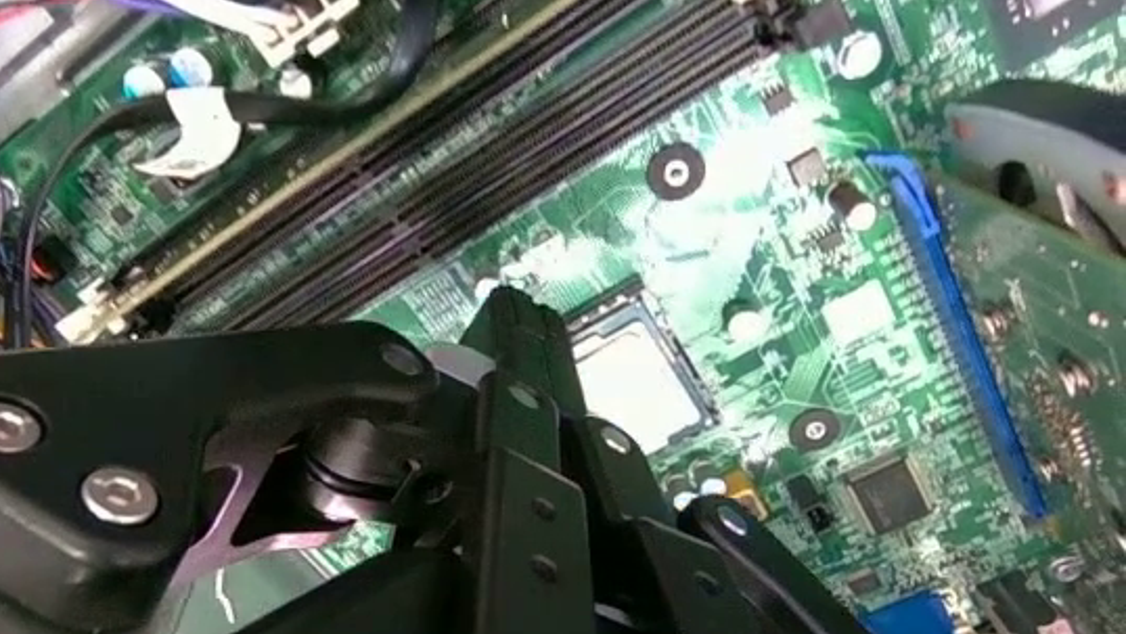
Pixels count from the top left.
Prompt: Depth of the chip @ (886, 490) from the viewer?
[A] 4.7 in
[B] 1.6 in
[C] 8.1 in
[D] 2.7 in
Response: [C] 8.1 in

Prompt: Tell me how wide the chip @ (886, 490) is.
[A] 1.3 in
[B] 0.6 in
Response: [B] 0.6 in

